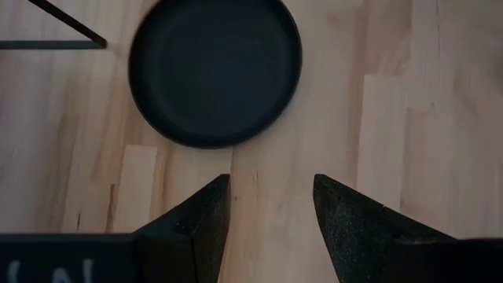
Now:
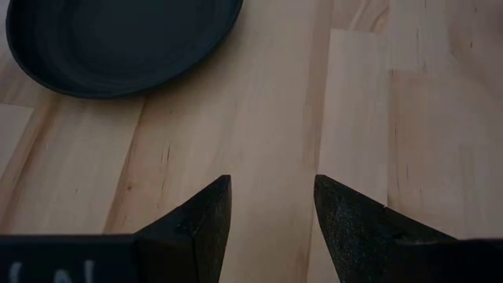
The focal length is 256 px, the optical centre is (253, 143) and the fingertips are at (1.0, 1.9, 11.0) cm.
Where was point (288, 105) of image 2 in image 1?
[334, 140]
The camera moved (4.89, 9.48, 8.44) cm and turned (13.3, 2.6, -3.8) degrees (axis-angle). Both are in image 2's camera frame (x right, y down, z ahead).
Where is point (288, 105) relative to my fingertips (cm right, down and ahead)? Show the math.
Match in image 1: (334, 140)
Lens distortion: small
Without the rotation = (334, 140) rotated by (-13.3, -2.6, 3.8) degrees = (321, 205)
Parallax in y = 205 − 105 = 100 px
Pixels from centre = 205 − 143 = 62 px
Depth = (focal length × move down − pixels from centre × move ahead) ÷ parallax = (256 × 9.48 − 62 × 8.44) ÷ 100 = (2426.88 − 523.28) ÷ 100 = 1903.6 ÷ 100 = 19.0 cm
Right of the camera = (x − centre x) × depth ÷ focal length = (288 − 253) × 19.0 ÷ 256 = 2.6 cm
Down from the camera = (y − centre y) × depth ÷ focal length = (105 − 143) × 19.0 ÷ 256 = -2.8 cm
From the fingertips = (right, down, depth) − fingertips = (2.6, -2.8, 19.0) − (1.0, 1.9, 11.0) = (1.6, -4.7, 8.0) cm
Between the fingers? no
